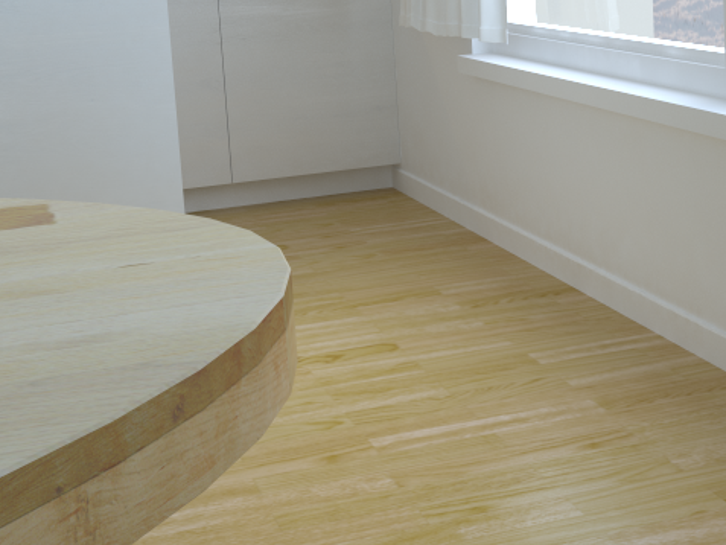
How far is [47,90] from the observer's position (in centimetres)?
257

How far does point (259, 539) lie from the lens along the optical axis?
2191 mm

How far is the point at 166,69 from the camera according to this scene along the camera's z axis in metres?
2.62

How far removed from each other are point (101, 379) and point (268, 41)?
387 cm

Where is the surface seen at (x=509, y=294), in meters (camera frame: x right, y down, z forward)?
(0.37, 0.05, 3.41)

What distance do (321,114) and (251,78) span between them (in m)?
0.28

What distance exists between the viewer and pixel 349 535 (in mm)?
2183

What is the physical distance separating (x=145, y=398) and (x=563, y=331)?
2.48 m

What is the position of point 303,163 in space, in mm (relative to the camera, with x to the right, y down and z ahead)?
(-204, -373, 4621)

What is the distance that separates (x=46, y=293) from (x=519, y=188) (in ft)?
9.50

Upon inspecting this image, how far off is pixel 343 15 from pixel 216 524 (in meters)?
2.62

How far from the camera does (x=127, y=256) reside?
967 mm

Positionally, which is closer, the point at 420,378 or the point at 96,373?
the point at 96,373

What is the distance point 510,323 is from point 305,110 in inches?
64.9

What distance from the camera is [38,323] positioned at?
0.82 meters

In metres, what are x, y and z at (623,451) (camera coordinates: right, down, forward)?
(0.46, 0.31, 2.42)

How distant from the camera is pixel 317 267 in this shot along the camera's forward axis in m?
3.80

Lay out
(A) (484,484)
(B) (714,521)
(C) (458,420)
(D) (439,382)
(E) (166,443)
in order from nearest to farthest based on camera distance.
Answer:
1. (E) (166,443)
2. (B) (714,521)
3. (A) (484,484)
4. (C) (458,420)
5. (D) (439,382)

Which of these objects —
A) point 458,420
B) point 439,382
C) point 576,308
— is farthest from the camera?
point 576,308

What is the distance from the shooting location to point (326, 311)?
3.38 meters

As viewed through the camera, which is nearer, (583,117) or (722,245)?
(722,245)

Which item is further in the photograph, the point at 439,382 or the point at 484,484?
the point at 439,382

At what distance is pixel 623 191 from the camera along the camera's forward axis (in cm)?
310
